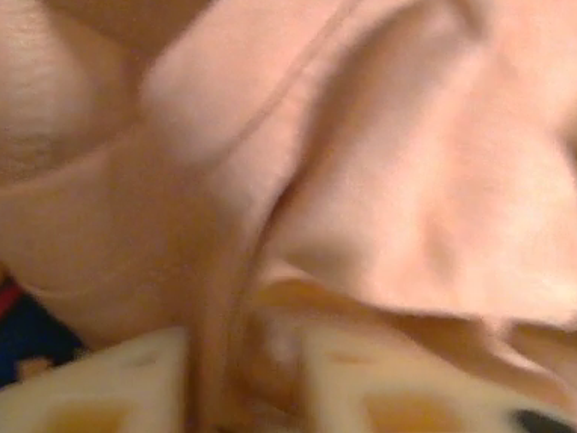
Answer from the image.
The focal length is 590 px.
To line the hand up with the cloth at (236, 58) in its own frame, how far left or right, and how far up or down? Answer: 0.001 m to the left, 0.044 m up.
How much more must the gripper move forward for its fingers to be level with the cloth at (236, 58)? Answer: About 0.014 m.
